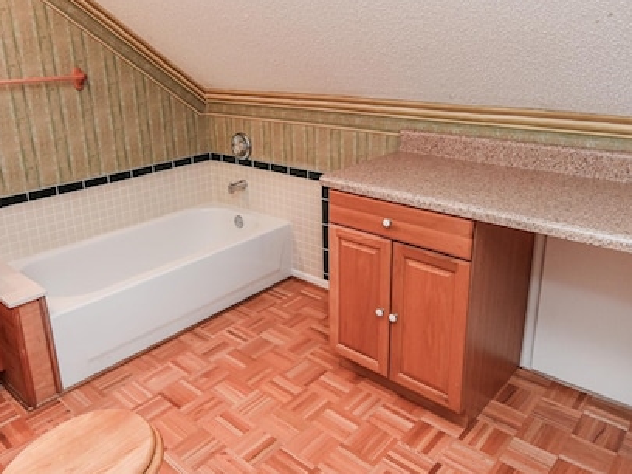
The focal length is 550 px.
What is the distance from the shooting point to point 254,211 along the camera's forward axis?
3366 millimetres

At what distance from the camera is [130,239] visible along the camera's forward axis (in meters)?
3.10

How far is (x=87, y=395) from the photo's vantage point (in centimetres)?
229

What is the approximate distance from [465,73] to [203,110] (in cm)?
183

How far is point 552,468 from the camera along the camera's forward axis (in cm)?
198

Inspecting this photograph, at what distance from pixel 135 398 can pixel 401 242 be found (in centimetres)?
126

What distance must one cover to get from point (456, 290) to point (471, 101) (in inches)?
30.9

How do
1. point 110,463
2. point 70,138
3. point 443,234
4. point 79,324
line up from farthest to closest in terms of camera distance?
point 70,138
point 79,324
point 443,234
point 110,463

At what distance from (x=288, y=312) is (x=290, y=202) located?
2.07 feet

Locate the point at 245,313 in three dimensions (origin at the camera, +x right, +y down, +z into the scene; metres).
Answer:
(-0.38, 0.40, 2.94)

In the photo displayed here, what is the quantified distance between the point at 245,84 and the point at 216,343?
138cm

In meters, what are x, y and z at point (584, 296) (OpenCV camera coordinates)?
(1.04, 0.23, 2.25)

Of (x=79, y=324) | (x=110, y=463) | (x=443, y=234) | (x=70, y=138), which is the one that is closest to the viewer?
(x=110, y=463)

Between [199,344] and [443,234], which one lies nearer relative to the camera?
[443,234]

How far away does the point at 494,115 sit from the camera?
221 centimetres

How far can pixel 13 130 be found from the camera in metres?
2.52

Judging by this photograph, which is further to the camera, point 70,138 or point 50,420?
point 70,138

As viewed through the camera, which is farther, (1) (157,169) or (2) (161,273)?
(1) (157,169)

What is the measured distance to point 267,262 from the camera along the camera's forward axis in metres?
3.13

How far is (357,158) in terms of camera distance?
2765 millimetres

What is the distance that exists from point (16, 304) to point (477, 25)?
191cm

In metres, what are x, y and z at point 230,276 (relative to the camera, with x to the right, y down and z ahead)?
(-0.46, 0.21, 2.92)

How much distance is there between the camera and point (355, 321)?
2.31m
